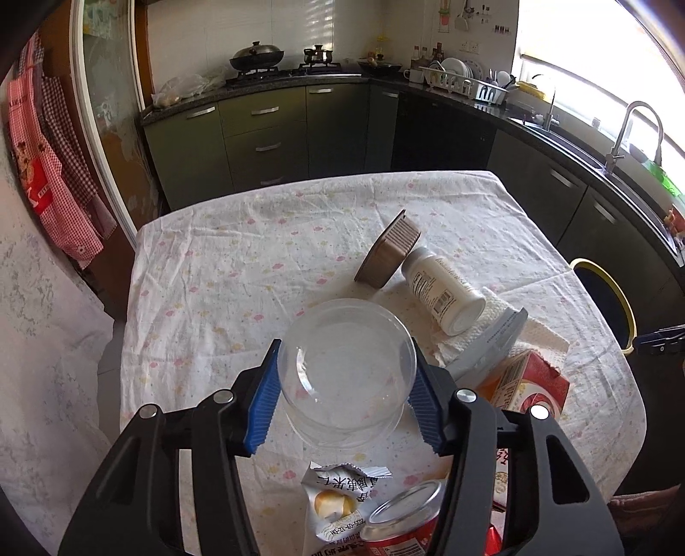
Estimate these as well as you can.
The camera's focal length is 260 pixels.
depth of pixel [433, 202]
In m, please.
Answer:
0.373 m.
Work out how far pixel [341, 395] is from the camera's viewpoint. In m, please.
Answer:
0.091 m.
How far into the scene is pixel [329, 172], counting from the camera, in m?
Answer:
1.573 m.
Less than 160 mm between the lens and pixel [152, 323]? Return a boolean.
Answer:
False
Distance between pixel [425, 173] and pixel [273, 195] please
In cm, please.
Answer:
24.0 cm.
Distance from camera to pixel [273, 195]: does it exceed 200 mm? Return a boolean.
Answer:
True
